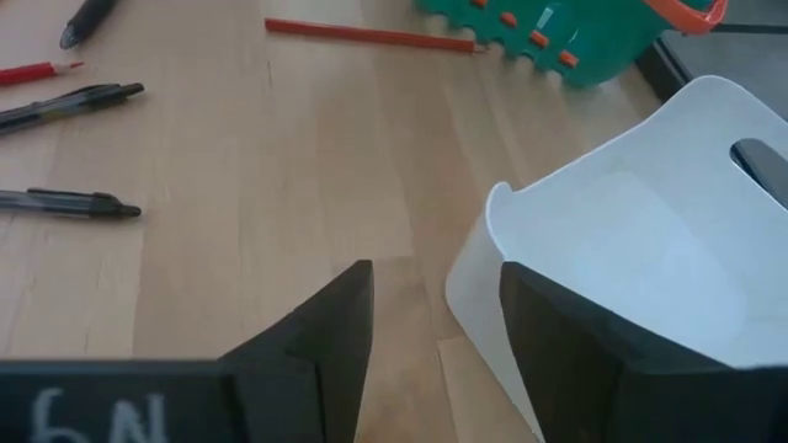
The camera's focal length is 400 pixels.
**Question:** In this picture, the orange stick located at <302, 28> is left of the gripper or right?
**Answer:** left

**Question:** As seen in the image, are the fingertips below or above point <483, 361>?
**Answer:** above

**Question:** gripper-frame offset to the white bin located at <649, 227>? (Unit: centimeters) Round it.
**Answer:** right: 16, then down: 4, then forward: 15

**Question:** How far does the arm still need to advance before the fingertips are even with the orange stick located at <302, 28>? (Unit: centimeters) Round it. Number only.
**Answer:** 23

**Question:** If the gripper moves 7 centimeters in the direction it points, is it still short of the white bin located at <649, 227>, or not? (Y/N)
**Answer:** Y

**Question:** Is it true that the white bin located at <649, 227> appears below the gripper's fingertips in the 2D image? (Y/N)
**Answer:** N

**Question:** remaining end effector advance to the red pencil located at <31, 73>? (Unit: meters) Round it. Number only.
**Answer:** 0.15

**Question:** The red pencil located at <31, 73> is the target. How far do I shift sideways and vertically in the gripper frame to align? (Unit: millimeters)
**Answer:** left: 220, then up: 55

